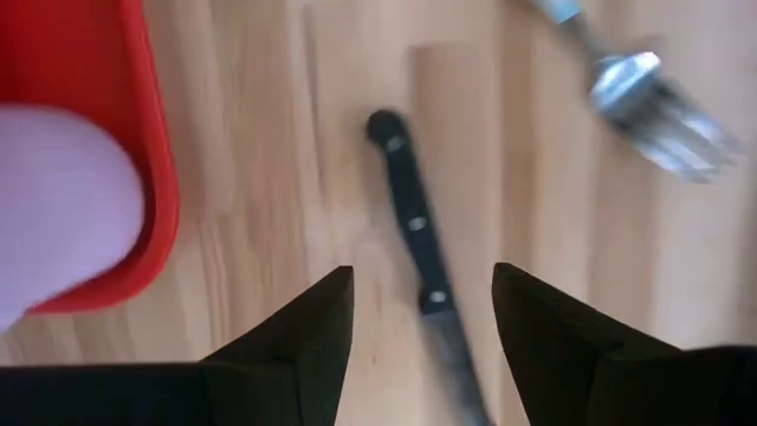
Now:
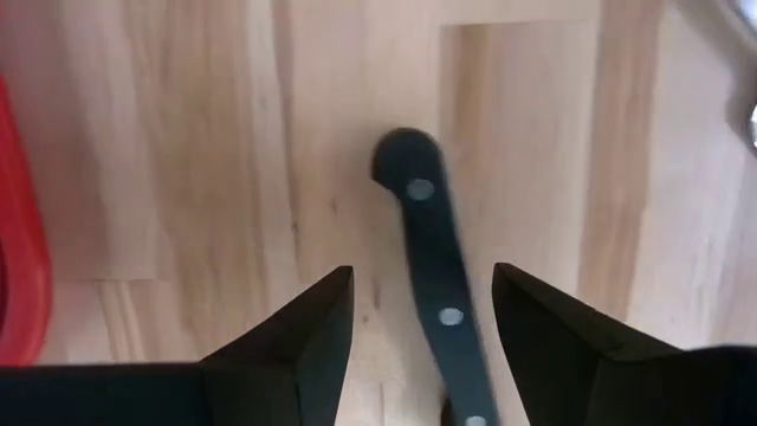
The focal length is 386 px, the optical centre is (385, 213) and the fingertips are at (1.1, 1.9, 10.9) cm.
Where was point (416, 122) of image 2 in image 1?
[393, 105]
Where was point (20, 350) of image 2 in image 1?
[152, 268]
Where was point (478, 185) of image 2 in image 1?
[432, 143]
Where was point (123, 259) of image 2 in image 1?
[213, 200]
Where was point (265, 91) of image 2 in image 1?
[300, 87]
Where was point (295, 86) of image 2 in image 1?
[318, 84]
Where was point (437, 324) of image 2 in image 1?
[409, 231]
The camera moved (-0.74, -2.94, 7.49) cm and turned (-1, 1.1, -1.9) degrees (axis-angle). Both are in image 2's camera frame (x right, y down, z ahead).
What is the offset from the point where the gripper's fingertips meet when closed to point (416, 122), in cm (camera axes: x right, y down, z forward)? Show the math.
In image 1: (393, 105)
Lens distortion: small
Without the rotation = (393, 105) rotated by (1, -1.1, 1.9) degrees = (389, 98)
Shift in x = 389 - 416 = -27 px
Pixels from centre = 389 - 385 = 4 px
Depth = (focal length · move right - pixels from centre · move ahead) / shift = (386 · (-0.74) - 4 · 7.49) / (-27) = (-285.64 - 29.96) / (-27) = -315.6 / (-27) = 11.7 cm
Right of the camera = (x - centre x) · depth / focal length = (416 - 385) · 11.7 / 386 = 0.9 cm
Down from the camera = (y - centre y) · depth / focal length = (122 - 213) · 11.7 / 386 = -2.8 cm
Offset = (right, down, depth) - fingertips = (0.9, -2.8, 11.7) - (1.1, 1.9, 10.9) = (-0.2, -4.7, 0.8) cm
Between the fingers? no
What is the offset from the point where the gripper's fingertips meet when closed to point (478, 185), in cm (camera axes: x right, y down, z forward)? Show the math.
In image 1: (432, 143)
Lens distortion: small
Without the rotation = (432, 143) rotated by (1, -1.1, 1.9) degrees = (427, 138)
Shift in x = 427 - 478 = -51 px
Pixels from centre = 427 - 385 = 42 px
Depth = (focal length · move right - pixels from centre · move ahead) / shift = (386 · (-0.74) - 42 · 7.49) / (-51) = (-285.64 - 314.58) / (-51) = -600.22 / (-51) = 11.8 cm
Right of the camera = (x - centre x) · depth / focal length = (478 - 385) · 11.8 / 386 = 2.8 cm
Down from the camera = (y - centre y) · depth / focal length = (185 - 213) · 11.8 / 386 = -0.9 cm
Offset = (right, down, depth) - fingertips = (2.8, -0.9, 11.8) - (1.1, 1.9, 10.9) = (1.7, -2.8, 0.9) cm
Between the fingers? no
